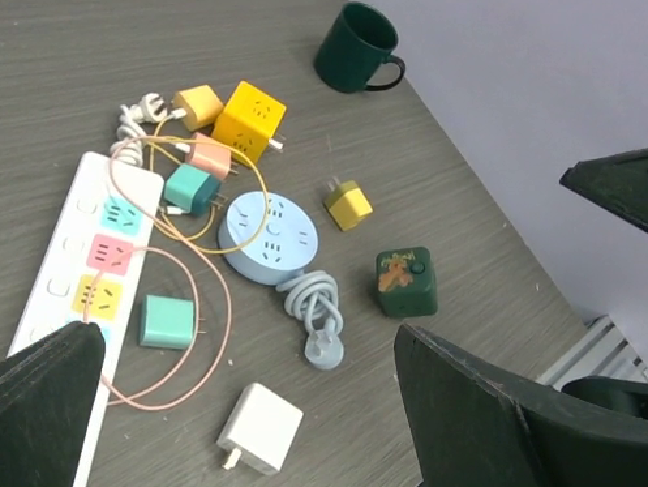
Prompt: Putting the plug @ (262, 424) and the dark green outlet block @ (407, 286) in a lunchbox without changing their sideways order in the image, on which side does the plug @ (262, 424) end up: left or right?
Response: Left

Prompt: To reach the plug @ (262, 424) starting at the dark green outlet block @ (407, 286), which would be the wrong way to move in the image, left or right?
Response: Right

